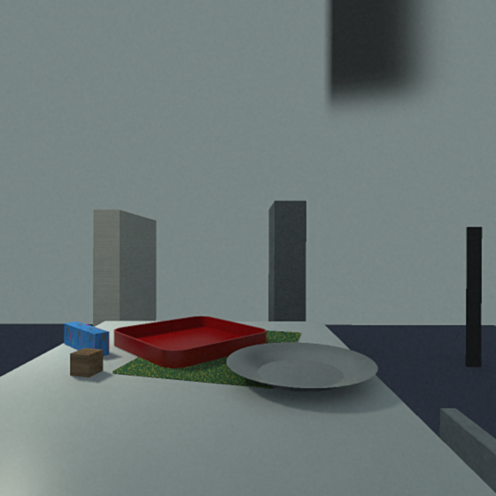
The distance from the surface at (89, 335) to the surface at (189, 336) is 22.2 centimeters.
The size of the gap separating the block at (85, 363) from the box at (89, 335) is 6.3 centimeters.
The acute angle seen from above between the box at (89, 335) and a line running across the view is 43°.
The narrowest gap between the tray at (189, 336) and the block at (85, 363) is 7.9 centimeters.
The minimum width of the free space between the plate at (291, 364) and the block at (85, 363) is 20.8 centimeters.
